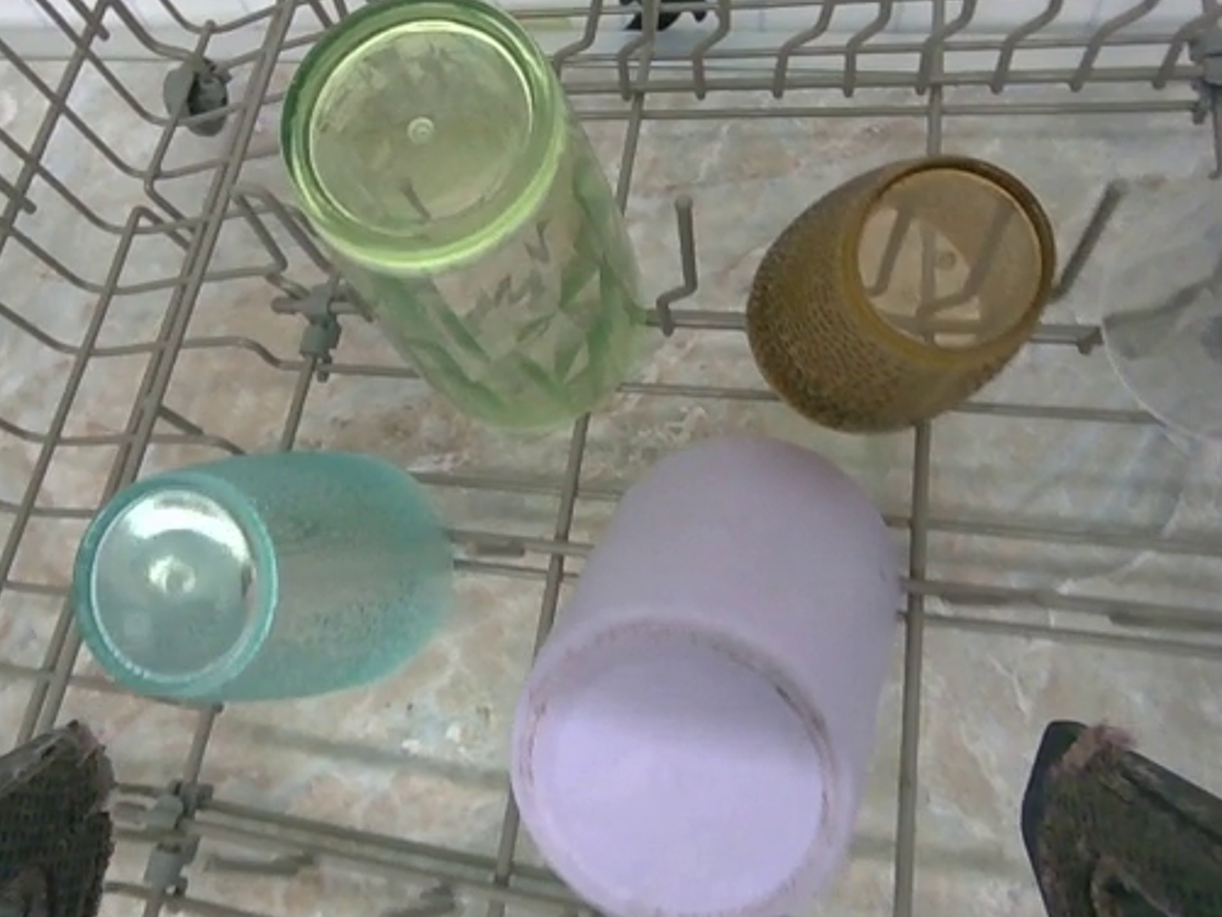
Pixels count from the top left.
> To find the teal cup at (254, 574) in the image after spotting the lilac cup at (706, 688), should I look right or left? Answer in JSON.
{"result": "left"}
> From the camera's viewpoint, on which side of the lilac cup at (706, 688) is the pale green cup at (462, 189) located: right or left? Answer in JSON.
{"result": "left"}
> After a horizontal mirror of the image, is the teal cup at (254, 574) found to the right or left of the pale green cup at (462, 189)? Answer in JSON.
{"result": "right"}
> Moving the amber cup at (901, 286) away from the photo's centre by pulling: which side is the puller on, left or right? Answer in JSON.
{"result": "right"}
